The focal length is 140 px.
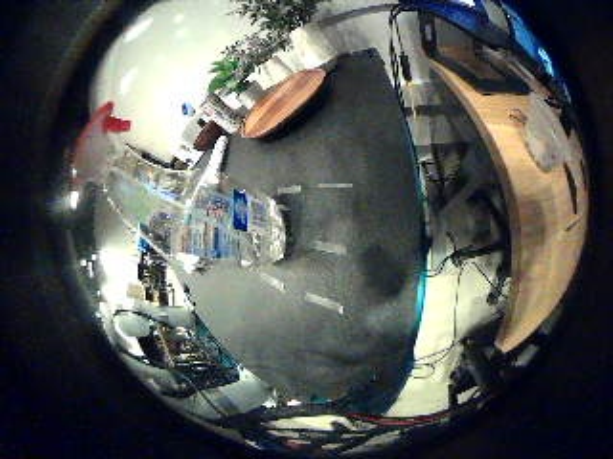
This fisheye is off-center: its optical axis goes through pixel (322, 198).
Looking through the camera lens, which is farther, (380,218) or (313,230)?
(313,230)

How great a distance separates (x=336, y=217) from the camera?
17.3 cm

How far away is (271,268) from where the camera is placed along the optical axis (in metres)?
0.184

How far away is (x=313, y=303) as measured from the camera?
0.144 m

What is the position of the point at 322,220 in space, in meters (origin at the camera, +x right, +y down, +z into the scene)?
(-0.005, 0.032, 0.178)

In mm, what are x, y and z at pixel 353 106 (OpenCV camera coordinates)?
(49, -164, 237)

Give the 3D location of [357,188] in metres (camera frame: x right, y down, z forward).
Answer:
(0.038, -0.008, 0.175)

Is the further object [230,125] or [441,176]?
[441,176]

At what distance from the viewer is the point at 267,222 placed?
158 mm

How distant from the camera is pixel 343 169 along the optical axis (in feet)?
0.635

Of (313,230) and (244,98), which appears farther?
(244,98)

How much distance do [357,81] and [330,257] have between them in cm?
35.6

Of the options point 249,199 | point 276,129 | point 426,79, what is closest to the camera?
point 249,199

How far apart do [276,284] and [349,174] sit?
0.587ft

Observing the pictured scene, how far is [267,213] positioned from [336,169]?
10.9 centimetres

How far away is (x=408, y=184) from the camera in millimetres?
149

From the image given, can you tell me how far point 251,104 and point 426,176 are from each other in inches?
42.01

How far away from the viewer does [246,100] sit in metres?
0.399

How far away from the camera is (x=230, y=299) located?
192 millimetres

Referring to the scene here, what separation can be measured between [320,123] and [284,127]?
0.336 feet

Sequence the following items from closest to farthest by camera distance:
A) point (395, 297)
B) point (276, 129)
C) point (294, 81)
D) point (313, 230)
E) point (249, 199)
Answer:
point (395, 297) < point (249, 199) < point (313, 230) < point (276, 129) < point (294, 81)

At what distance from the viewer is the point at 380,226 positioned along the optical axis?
14.8 cm

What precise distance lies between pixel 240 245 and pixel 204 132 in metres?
0.588
